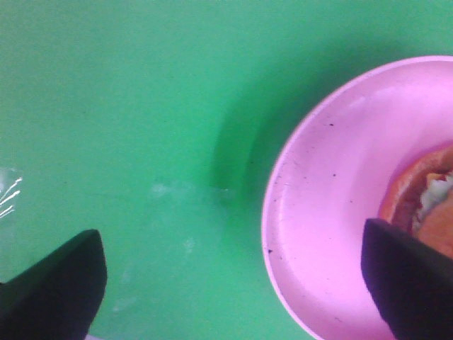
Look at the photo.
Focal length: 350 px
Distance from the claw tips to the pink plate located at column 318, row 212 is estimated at 14.1 cm.
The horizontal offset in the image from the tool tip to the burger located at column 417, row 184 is 13.0 cm right.
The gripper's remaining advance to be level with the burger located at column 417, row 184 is 11.2 cm.
